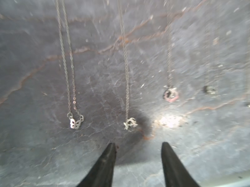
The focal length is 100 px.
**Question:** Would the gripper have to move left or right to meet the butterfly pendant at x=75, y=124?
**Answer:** Left, no doubt.

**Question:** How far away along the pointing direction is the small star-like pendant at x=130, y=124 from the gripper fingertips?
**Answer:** The small star-like pendant at x=130, y=124 is 2.4 cm ahead.

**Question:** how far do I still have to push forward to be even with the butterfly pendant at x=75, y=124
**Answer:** That'd be 1.7 cm.

